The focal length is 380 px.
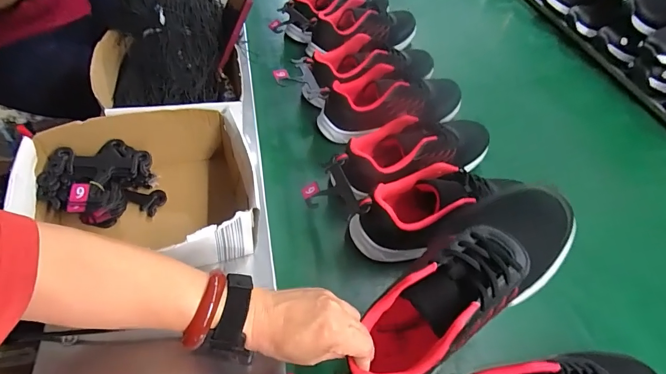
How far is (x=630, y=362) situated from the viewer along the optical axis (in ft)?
1.37

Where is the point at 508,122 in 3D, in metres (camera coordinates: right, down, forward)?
(0.366, -0.134, 0.845)

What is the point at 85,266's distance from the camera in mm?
271

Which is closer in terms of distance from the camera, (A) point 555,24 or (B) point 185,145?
(B) point 185,145

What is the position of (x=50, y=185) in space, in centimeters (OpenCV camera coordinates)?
(-32.3, -0.2, 40.6)

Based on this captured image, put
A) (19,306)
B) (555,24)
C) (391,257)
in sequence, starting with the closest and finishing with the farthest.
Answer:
1. (19,306)
2. (391,257)
3. (555,24)

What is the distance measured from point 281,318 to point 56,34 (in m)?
0.85

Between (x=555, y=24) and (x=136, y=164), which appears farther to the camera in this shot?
(x=555, y=24)

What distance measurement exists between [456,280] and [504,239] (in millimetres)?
59

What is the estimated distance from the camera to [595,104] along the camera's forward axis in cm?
86.0

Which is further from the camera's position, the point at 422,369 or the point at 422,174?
the point at 422,174

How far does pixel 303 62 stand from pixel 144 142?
30.2cm

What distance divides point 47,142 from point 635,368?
69.8 centimetres

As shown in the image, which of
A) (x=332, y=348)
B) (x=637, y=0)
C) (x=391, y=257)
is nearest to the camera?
(x=332, y=348)

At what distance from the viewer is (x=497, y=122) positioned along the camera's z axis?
846 mm

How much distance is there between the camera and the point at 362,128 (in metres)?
0.63

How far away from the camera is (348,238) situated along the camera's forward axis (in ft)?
1.72

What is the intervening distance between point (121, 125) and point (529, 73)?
2.802ft

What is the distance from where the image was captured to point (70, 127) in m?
0.44

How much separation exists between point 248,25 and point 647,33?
807mm

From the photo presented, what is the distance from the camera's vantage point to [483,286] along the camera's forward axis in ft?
1.13

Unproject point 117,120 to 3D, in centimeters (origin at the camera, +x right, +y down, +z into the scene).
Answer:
(-27.3, -8.3, 45.8)

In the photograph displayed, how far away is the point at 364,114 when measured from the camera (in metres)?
0.62
